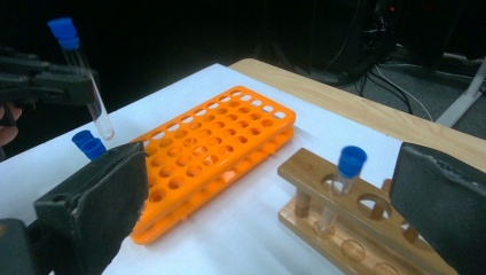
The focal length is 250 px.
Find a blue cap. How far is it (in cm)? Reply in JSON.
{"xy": [353, 156], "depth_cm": 16.2}
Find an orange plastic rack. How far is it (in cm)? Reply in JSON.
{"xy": [206, 147], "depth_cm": 29.9}
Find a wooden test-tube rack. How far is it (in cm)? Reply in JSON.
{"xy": [353, 246], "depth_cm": 22.4}
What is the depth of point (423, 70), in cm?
166.5
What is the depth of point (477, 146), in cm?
34.0
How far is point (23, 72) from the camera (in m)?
0.222
